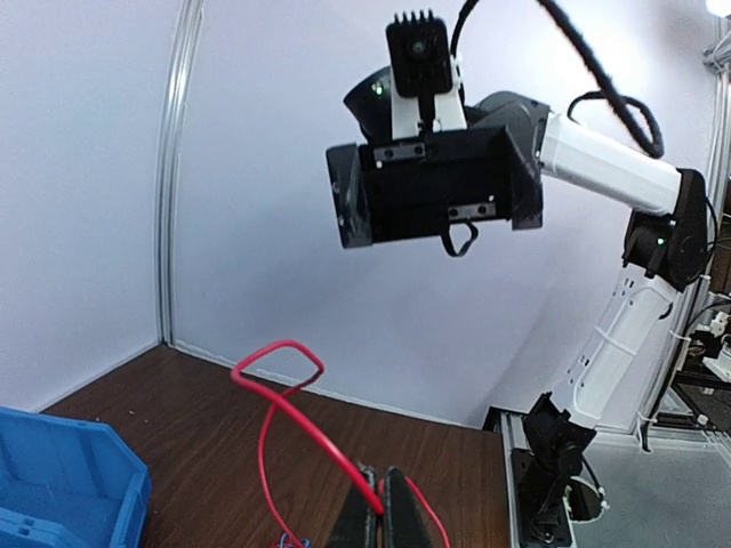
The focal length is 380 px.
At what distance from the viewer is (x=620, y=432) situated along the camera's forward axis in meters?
0.604

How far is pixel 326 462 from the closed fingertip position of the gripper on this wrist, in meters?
0.449

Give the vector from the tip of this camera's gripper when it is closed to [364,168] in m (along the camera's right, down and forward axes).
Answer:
(-0.008, -0.129, 0.148)

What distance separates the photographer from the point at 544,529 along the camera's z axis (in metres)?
0.382

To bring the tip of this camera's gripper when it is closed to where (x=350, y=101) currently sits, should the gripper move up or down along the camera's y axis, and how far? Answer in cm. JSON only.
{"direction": "up", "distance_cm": 20.5}

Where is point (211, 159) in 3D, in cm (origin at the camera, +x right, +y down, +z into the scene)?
(-31.8, -24.6, 67.5)

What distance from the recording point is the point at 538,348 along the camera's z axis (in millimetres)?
627

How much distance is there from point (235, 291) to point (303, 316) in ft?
0.492

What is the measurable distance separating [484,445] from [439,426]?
8.5 centimetres

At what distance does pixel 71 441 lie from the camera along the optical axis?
0.304 m

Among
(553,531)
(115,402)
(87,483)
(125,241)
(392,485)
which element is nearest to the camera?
(392,485)

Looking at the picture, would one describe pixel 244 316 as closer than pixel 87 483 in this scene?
No

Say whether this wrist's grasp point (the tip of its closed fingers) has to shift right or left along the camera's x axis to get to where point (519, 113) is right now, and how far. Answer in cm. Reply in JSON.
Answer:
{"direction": "right", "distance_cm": 11.4}

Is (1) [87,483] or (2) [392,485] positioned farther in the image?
(1) [87,483]

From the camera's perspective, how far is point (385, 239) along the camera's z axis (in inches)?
10.04

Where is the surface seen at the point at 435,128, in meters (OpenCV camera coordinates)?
(0.038, -0.100, 0.229)

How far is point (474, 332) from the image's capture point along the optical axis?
2.114ft

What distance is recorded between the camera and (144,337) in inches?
28.49

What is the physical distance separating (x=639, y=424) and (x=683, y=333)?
19.1 centimetres

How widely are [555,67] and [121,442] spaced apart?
2.609ft

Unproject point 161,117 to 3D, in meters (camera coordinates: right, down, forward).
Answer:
(-0.433, -0.341, 0.647)

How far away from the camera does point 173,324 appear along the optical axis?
0.779 metres

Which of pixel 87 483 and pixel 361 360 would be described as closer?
pixel 87 483

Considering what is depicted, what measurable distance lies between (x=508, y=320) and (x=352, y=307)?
27.4cm

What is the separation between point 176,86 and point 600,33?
798 mm

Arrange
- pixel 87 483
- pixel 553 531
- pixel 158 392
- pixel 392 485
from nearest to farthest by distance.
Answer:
pixel 392 485 → pixel 87 483 → pixel 553 531 → pixel 158 392

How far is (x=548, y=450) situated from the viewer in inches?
15.24
